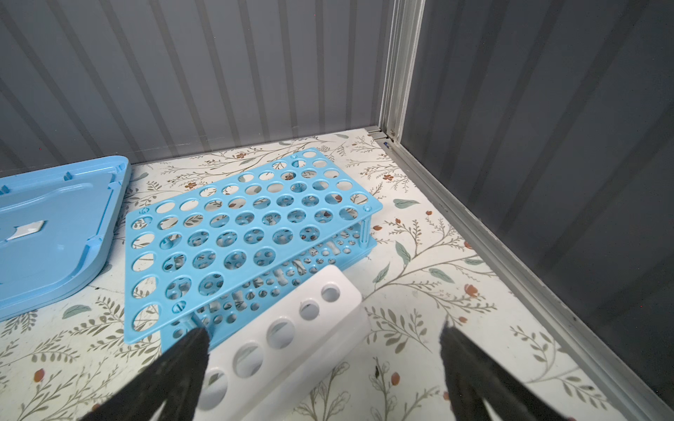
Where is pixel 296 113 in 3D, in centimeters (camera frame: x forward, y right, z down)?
(45.4, -5.5, -16.5)

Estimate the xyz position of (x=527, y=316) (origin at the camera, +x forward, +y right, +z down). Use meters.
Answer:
(0.196, 0.169, 0.087)

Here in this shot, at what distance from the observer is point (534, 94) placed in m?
0.241

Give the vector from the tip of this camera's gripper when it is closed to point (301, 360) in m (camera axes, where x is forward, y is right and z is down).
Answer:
(0.050, -0.013, 0.039)

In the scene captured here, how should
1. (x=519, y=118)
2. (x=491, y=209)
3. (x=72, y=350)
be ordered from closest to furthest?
1. (x=72, y=350)
2. (x=519, y=118)
3. (x=491, y=209)

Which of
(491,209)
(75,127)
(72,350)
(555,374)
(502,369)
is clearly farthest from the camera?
(75,127)

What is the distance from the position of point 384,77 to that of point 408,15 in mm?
94

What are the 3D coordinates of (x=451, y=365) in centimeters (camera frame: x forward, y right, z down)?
(8.8, 4.7, 5.6)

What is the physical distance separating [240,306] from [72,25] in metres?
0.410

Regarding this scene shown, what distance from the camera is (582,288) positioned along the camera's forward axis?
233 mm

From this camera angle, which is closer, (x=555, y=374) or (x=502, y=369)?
(x=502, y=369)

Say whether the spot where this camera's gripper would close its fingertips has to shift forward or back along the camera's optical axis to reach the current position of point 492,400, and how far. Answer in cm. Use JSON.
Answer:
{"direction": "back", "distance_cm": 2.7}

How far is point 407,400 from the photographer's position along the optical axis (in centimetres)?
16.1

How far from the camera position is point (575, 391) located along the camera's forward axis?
16.0cm

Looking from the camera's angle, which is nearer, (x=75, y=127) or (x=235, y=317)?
(x=235, y=317)

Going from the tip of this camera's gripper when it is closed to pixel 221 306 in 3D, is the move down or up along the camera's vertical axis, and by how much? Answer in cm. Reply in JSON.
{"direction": "down", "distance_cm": 3.0}

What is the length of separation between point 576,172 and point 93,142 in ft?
2.125

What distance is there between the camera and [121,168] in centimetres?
37.0

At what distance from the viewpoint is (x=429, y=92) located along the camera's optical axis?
15.42 inches

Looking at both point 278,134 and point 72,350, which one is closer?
point 72,350

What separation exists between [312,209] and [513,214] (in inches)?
9.99

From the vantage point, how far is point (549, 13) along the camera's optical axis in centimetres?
21.6

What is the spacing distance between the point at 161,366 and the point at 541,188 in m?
0.339

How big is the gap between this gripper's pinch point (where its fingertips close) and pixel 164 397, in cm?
5.2

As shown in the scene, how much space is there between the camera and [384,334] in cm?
19.1

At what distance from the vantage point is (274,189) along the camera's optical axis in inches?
12.22

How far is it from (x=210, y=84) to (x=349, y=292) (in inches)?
15.29
